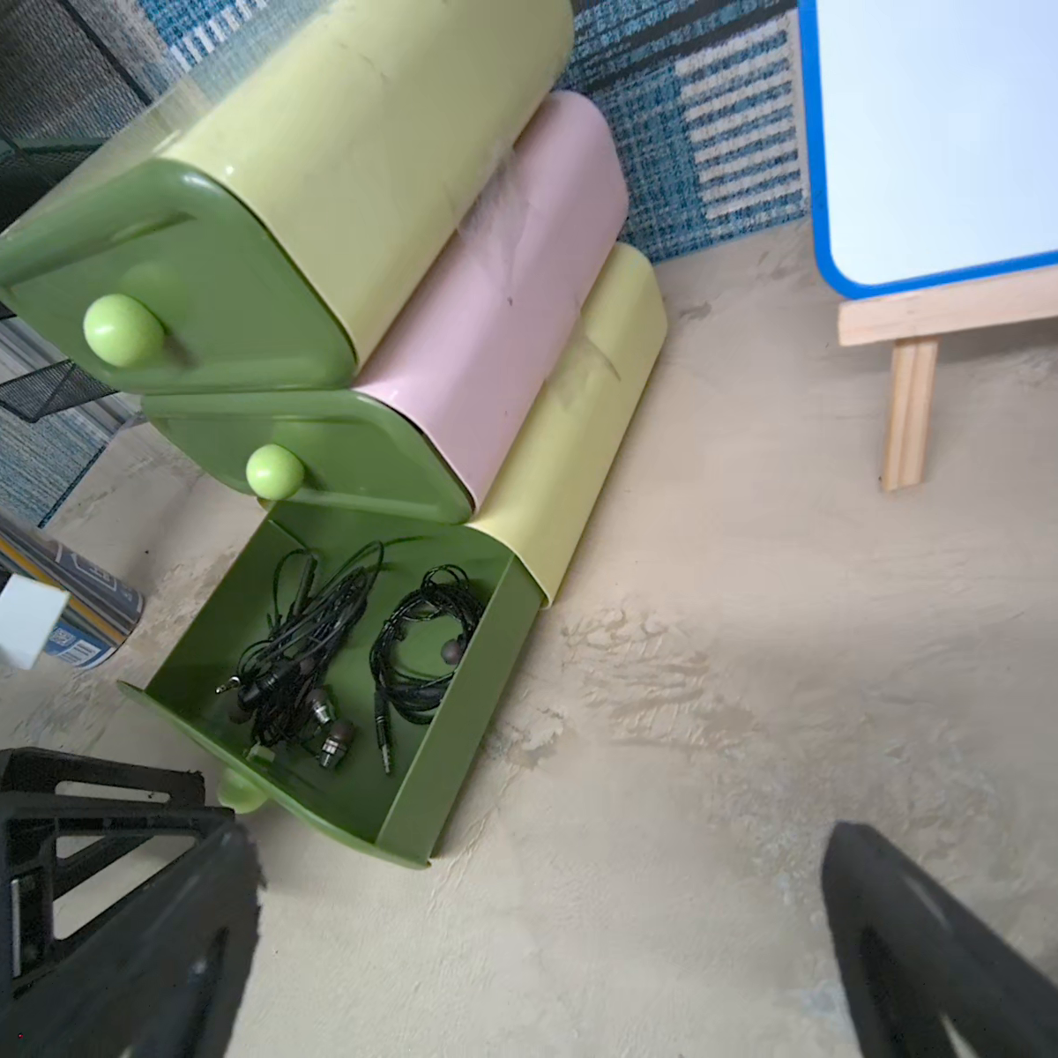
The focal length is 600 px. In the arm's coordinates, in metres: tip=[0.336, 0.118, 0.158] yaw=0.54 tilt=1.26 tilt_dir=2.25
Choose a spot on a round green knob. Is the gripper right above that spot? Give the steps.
Round green knob: at (122, 328)
Spot straight below the gripper: (727, 1007)
Error right in the image ≈ -0.143 m
Error up in the image ≈ 0.164 m
Image right, in the arm's axes = (cos(yaw), sin(yaw)) = (cos(0.54), sin(0.54)) = (0.858, 0.514)
Image up, in the arm's axes = (-sin(yaw), cos(yaw)) = (-0.514, 0.858)
Move = error right * image right + error up * image up = -0.143 * (0.858, 0.514) + 0.164 * (-0.514, 0.858) = (-0.207, 0.067) m
Goal = tip + move = (0.336, 0.118) + (-0.207, 0.067) = (0.129, 0.185) m
Distance to move = sqrt((-0.207)^2 + 0.067^2) = 0.218 m
Lined up (within 0.02 m)? 0.218 >= 0.02, so no
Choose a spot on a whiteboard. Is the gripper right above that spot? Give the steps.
Whiteboard: at (1026, 134)
Spot straight below the gripper: (727, 1007)
Error right in the image ≈ 0.158 m
Error up in the image ≈ 0.185 m
Image right, in the arm's axes = (cos(yaw), sin(yaw)) = (cos(0.54), sin(0.54)) = (0.858, 0.514)
Image up, in the arm's axes = (-sin(yaw), cos(yaw)) = (-0.514, 0.858)
Move = error right * image right + error up * image up = 0.158 * (0.858, 0.514) + 0.185 * (-0.514, 0.858) = (0.040, 0.240) m
Goal = tip + move = (0.336, 0.118) + (0.040, 0.240) = (0.376, 0.358) m
Distance to move = sqrt(0.040^2 + 0.240^2) = 0.243 m
Lined up (within 0.02 m)? 0.243 >= 0.02, so no
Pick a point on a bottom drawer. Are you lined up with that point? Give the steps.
Bottom drawer: at (345, 795)
Spot straight below the gripper: (727, 1007)
Error right in the image ≈ -0.172 m
Error up in the image ≈ 0.085 m
Image right, in the arm's axes = (cos(yaw), sin(yaw)) = (cos(0.54), sin(0.54)) = (0.858, 0.514)
Image up, in the arm's axes = (-sin(yaw), cos(yaw)) = (-0.514, 0.858)
Move = error right * image right + error up * image up = -0.172 * (0.858, 0.514) + 0.085 * (-0.514, 0.858) = (-0.191, -0.015) m
Goal = tip + move = (0.336, 0.118) + (-0.191, -0.015) = (0.145, 0.103) m
Distance to move = sqrt((-0.191)^2 + (-0.015)^2) = 0.192 m
Lined up (within 0.02 m)? 0.192 >= 0.02, so no
